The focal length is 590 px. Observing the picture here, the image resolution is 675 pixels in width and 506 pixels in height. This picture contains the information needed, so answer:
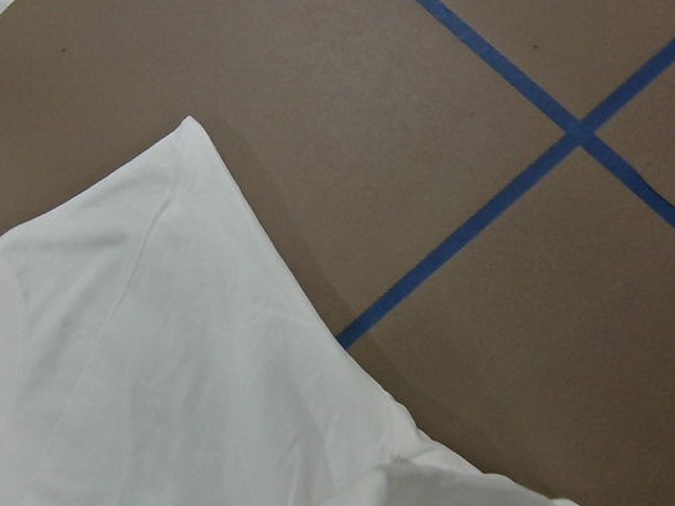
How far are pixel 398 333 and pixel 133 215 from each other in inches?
7.91

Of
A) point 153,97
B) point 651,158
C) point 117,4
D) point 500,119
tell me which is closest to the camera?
point 651,158

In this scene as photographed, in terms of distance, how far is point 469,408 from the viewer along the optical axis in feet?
1.065

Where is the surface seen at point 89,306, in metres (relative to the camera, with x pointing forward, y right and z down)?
(0.400, -0.170, 0.037)

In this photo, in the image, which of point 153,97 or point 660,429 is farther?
point 153,97

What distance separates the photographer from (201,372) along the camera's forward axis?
365mm

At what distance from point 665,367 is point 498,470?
3.91 inches

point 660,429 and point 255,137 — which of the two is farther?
point 255,137

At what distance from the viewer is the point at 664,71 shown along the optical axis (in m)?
0.339

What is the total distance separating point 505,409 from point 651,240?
119 millimetres

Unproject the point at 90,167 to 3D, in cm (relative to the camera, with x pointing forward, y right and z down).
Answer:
(42.8, -18.2, -6.3)

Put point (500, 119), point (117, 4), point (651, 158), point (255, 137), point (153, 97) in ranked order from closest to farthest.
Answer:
1. point (651, 158)
2. point (500, 119)
3. point (255, 137)
4. point (153, 97)
5. point (117, 4)

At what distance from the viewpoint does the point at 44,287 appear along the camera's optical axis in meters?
0.414

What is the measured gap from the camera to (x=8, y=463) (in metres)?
0.390

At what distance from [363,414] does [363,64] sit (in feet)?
0.724

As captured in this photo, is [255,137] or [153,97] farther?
[153,97]

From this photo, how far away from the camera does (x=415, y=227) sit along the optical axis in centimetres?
35.5

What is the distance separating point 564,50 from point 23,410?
418 mm

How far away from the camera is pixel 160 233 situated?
1.300 feet

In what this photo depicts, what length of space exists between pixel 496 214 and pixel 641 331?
3.79 inches

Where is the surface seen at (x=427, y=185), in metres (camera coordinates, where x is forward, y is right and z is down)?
(0.359, 0.054, -0.041)

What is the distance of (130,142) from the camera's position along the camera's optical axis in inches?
16.68

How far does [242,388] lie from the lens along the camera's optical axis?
0.354 meters
